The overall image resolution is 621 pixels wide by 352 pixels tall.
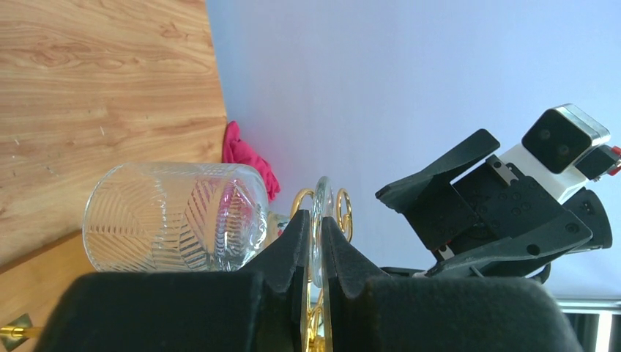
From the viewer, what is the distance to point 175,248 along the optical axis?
0.472ft

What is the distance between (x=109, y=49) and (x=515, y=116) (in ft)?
2.586

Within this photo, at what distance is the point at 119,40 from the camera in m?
0.465

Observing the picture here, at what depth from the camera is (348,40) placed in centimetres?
73.1

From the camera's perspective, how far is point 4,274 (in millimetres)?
296

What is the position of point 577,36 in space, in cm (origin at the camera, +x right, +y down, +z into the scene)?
(53.4, -29.2, 63.9)

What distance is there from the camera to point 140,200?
0.499 feet

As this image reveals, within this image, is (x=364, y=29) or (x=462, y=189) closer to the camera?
(x=462, y=189)

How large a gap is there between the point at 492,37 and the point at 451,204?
57.4 centimetres

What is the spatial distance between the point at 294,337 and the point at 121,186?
138 millimetres

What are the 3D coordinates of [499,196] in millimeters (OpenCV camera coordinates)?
(151, 14, 259)

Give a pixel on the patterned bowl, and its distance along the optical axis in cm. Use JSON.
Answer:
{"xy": [176, 216], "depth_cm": 14.6}

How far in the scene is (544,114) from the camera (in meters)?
0.251

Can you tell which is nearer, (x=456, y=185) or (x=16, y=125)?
(x=456, y=185)

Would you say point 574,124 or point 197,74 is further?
point 197,74

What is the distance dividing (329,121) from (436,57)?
0.927 feet

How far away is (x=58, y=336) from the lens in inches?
1.17

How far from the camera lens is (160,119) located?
0.541 m
